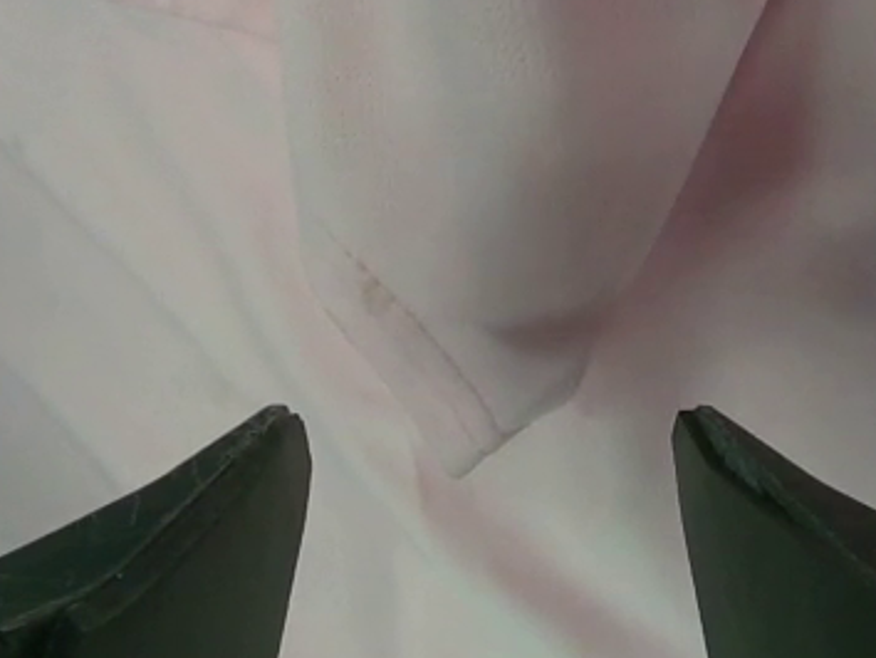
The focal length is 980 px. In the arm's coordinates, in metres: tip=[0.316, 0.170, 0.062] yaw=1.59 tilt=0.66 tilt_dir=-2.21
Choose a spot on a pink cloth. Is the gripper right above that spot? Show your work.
Pink cloth: pixel (778, 63)
Where the gripper would land: (529, 390)
Gap right in the image: about 0.023 m
Gap up in the image: about 0.048 m
Image right, in the arm's axes = (cos(yaw), sin(yaw)) = (cos(1.59), sin(1.59)) = (-0.019, 1.000)
Image up, in the arm's axes = (-sin(yaw), cos(yaw)) = (-1.000, -0.019)
Move = gap right * image right + gap up * image up = 0.023 * (-0.019, 1.000) + 0.048 * (-1.000, -0.019) = (-0.048, 0.022) m
Target = tip + move = (0.316, 0.170) + (-0.048, 0.022) = (0.268, 0.192) m
Length of the move = sqrt((-0.048)^2 + 0.022^2) = 0.053 m
Lined up (within 0.02 m)? 0.053 >= 0.02, so no
